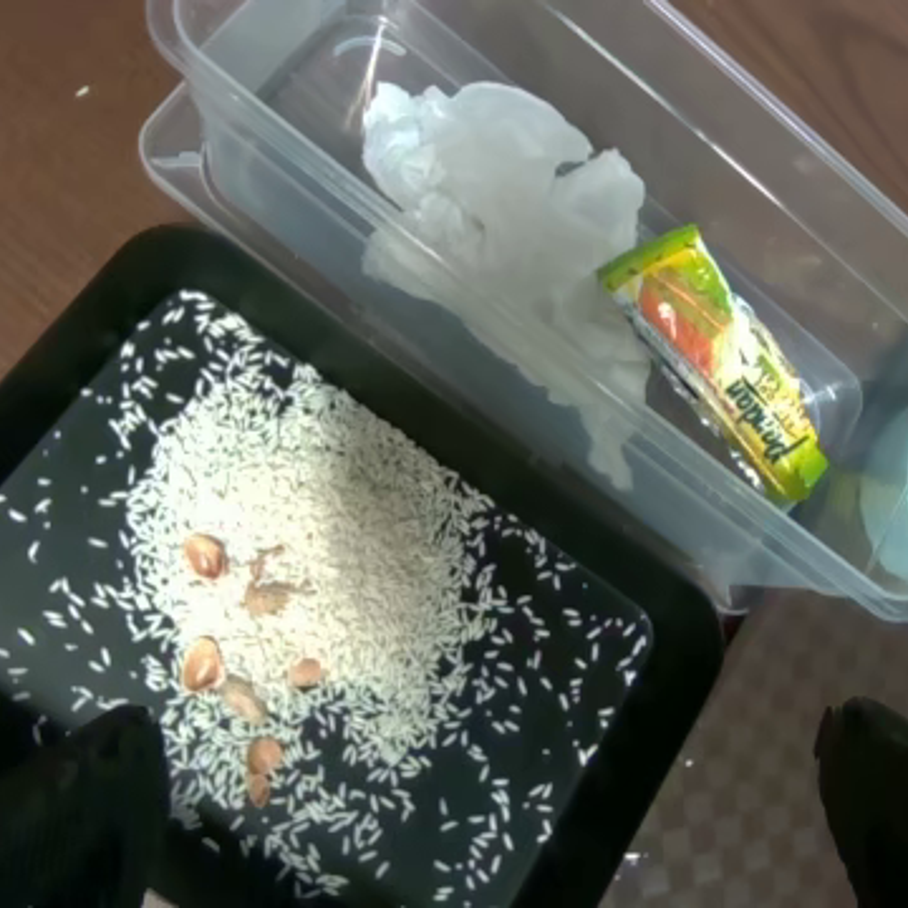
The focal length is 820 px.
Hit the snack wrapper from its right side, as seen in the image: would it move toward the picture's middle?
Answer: Yes
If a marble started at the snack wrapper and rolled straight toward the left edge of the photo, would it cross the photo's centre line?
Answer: Yes
